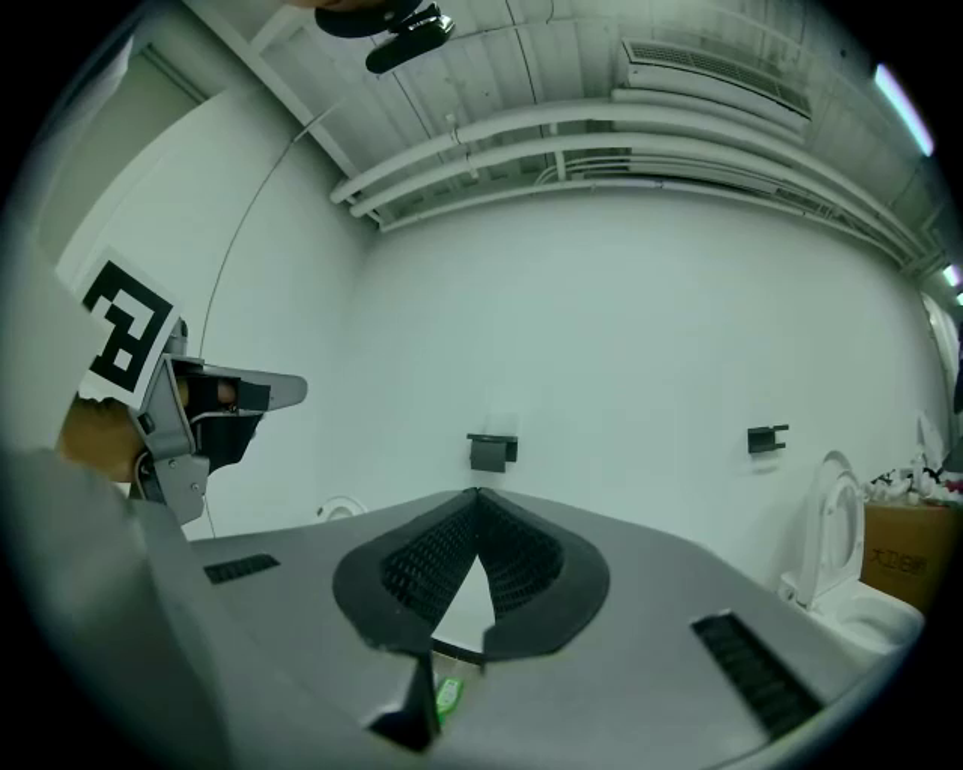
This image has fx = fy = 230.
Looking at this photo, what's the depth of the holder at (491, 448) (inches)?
30.9 inches

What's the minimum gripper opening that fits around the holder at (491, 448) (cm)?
17.1 centimeters

